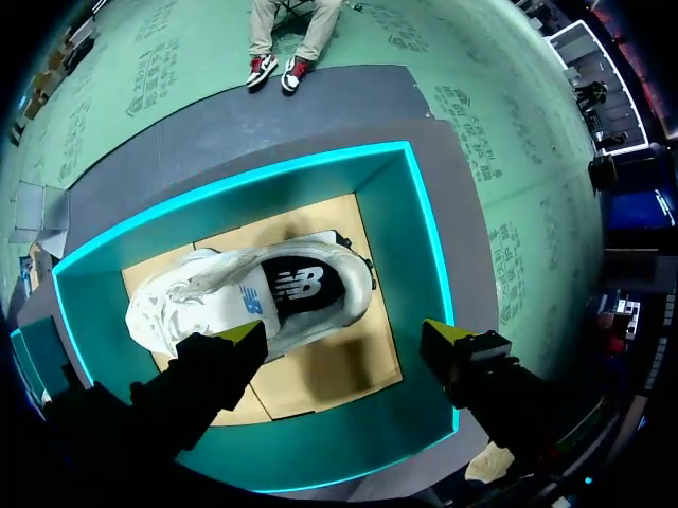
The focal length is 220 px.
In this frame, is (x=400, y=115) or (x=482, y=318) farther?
(x=400, y=115)

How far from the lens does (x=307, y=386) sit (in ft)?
0.852

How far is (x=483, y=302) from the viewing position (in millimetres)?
340

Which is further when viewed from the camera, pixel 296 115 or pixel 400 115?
pixel 400 115

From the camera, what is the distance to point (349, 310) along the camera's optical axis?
164 millimetres

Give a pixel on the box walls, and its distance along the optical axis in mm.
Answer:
(423, 232), 154 mm

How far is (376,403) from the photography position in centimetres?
25.8

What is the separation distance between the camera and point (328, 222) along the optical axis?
0.868 ft

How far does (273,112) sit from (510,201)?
5.733ft

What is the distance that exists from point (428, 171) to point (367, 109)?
1049mm

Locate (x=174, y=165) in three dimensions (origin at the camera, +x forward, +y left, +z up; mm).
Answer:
(873, 880, 405)

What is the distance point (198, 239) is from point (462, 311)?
401 mm

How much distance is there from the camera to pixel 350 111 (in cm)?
110.2

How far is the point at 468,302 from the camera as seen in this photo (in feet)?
1.086

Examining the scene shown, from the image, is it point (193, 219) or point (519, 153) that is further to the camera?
point (519, 153)

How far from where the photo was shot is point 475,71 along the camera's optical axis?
54.26 inches

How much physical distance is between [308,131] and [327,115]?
148mm

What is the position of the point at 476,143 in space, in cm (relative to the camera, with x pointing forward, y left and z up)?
(131.2, -96.4, 72.9)
